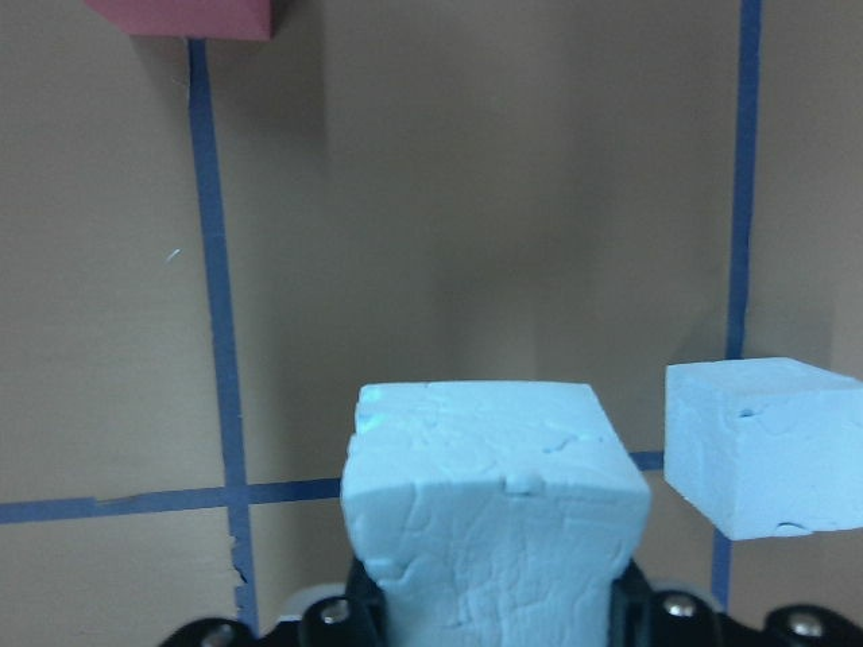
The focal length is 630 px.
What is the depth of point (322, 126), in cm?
27.2
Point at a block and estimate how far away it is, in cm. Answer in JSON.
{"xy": [495, 498], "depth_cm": 12.0}
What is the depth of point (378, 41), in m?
0.268
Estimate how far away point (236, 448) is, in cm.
29.1
